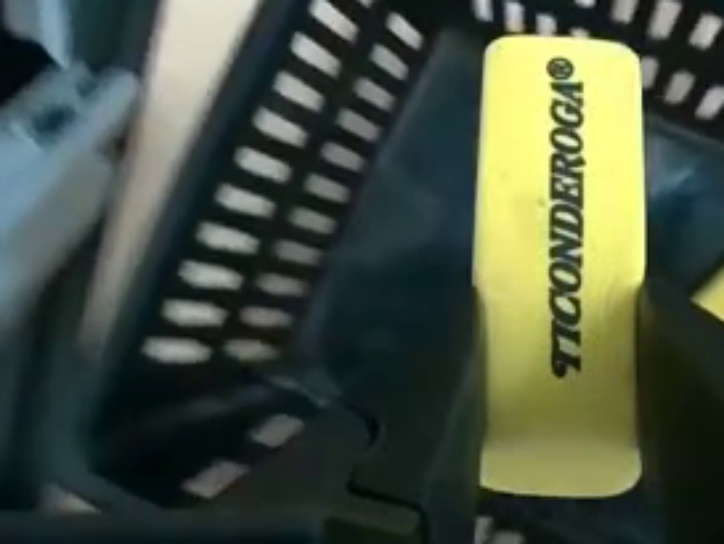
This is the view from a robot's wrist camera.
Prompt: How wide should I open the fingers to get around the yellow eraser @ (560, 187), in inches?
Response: 0.8 in

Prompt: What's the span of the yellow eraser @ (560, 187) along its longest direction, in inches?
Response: 2.3 in

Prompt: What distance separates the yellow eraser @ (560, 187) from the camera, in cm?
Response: 10.7 cm

